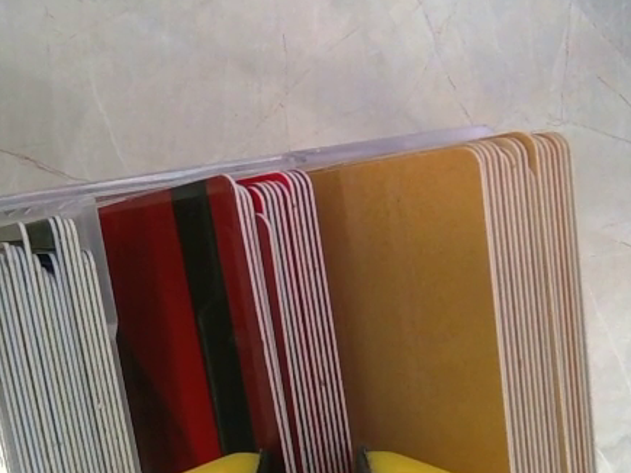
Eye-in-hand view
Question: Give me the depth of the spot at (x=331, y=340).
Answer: It's roughly 90 mm from the lens.

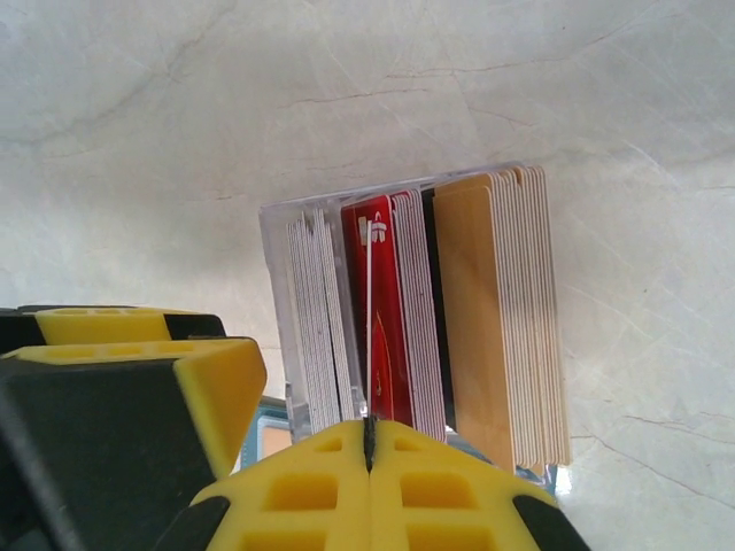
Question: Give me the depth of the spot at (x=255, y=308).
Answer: It's roughly 238 mm from the lens.

